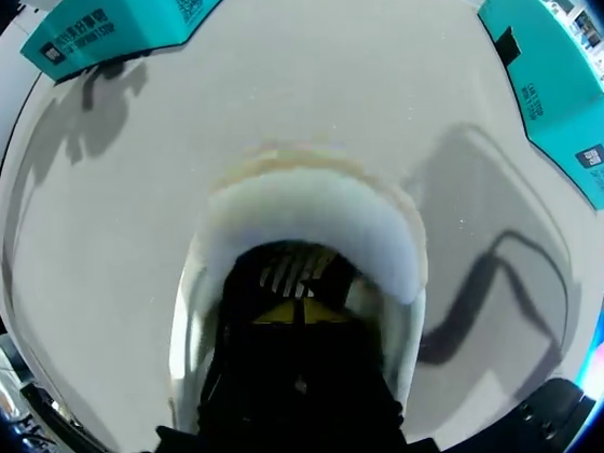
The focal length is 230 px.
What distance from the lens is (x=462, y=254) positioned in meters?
0.143

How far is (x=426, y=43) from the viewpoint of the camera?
16.0 cm

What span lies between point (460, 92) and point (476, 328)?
0.218 m

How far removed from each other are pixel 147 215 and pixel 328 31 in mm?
230

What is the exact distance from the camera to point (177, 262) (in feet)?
0.469

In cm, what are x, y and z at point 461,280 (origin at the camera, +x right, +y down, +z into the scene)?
(12.1, 4.3, 14.1)

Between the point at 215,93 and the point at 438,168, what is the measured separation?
0.186 metres

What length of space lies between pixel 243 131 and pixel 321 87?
70mm

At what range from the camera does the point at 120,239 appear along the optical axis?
0.472ft

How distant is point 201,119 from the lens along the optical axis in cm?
15.2

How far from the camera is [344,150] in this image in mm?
149

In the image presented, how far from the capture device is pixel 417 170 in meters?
0.148

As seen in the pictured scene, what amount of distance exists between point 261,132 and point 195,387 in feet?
0.507

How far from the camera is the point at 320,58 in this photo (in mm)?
156

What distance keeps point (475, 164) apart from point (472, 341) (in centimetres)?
15.1

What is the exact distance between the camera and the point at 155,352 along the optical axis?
0.137 m

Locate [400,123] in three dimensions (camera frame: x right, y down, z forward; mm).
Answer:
(76, -78, 151)

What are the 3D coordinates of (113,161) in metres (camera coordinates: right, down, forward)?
(-0.171, -0.057, 0.149)
